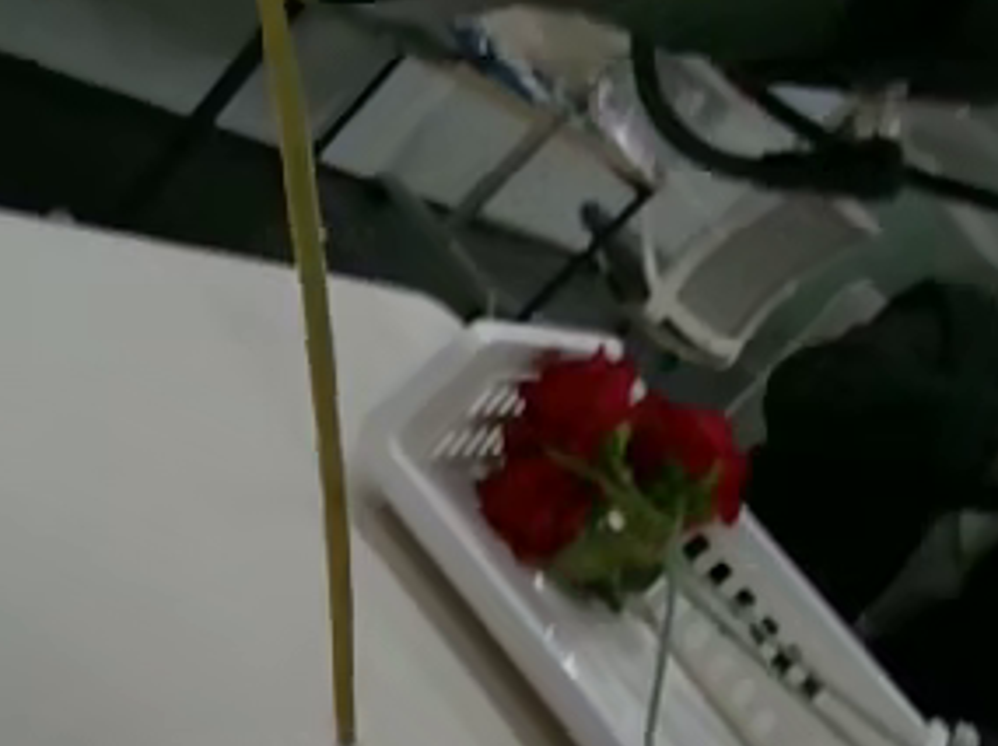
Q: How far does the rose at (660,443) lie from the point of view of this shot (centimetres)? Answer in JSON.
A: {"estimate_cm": 88.6}
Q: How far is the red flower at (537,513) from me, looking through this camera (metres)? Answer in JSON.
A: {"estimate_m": 0.861}
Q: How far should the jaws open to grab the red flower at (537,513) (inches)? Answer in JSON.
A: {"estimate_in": 2.5}
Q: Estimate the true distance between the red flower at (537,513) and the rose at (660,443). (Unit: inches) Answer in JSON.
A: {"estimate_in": 3.8}
